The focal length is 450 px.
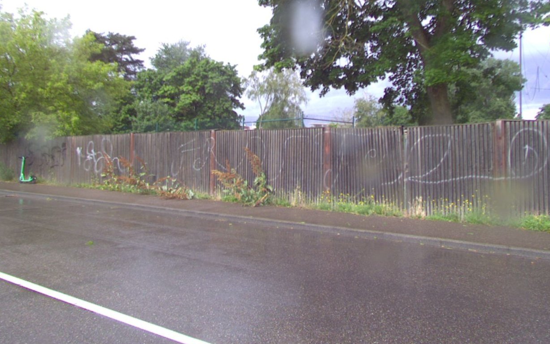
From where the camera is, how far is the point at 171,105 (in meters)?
71.3

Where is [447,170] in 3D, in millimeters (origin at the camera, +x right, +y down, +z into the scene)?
(3744, -46, 9905)

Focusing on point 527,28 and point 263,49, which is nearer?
point 527,28

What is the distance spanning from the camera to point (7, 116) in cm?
1934

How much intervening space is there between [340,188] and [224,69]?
208 feet

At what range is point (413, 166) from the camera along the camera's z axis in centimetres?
1028

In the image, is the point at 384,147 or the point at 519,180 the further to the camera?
the point at 384,147

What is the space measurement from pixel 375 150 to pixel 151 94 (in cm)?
6220

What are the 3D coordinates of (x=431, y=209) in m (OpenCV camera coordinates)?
(3.44, 0.80, 10.09)

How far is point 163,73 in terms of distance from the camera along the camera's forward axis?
228ft

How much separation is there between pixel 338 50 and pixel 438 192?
996cm

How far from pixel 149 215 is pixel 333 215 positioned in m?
4.63

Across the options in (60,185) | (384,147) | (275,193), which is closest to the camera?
(384,147)

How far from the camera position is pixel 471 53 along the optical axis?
15933 mm

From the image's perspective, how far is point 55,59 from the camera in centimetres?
2131

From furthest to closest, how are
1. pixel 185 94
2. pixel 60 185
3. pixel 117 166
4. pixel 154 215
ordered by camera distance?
pixel 185 94, pixel 60 185, pixel 117 166, pixel 154 215

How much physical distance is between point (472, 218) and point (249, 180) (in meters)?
6.03

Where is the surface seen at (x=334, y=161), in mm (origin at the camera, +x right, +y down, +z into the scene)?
(1507, -261, 11427)

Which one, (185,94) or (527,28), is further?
(185,94)

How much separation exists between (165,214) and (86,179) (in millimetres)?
8060

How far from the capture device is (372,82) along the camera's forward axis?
20.3m

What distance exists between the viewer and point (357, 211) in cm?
1058

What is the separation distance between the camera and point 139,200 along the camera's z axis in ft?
44.5
